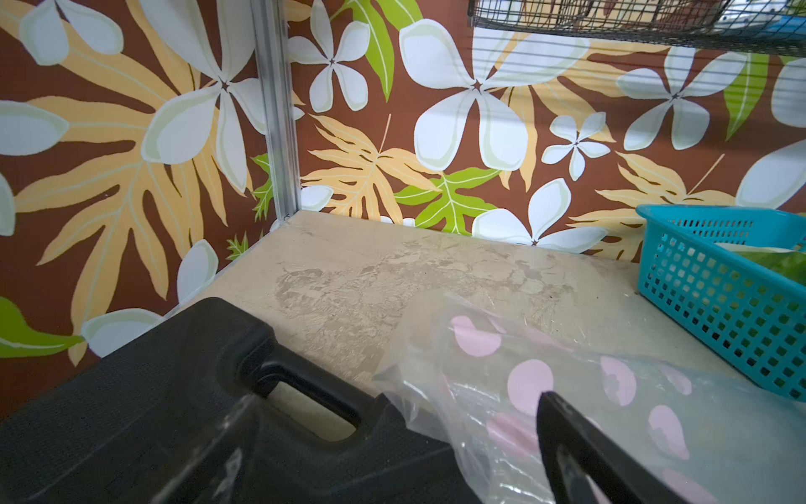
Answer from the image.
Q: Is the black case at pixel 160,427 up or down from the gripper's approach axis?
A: down
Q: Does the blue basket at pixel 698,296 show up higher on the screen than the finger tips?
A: yes
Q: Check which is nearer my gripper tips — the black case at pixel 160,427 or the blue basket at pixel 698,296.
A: black case
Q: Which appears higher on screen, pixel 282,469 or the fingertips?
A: the fingertips
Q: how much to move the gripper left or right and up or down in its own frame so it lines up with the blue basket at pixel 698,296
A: right 33.2 cm; down 9.8 cm
